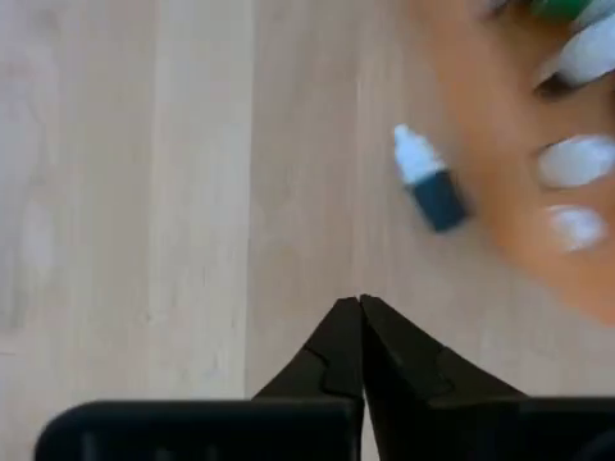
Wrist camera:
Query: Based on this photo, what's the distance between the point at x=551, y=307 and the white cap at x=417, y=156? Tell me briefly.
Result: Somewhere around 91 mm.
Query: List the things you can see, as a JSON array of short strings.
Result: ["light wooden surface", "small dark bottle-like object with a white top", "orange tray or dish", "white objects in the orange tray", "green object", "black gripper"]
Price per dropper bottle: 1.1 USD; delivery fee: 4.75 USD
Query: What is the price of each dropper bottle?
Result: 1.1 USD
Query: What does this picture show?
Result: A blurry view over a light wooden surface, with a small dark bottle-like object with a white top lying beside an orange tray or dish holding several white items, and your black gripper at the bottom.
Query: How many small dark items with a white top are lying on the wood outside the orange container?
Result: Just one
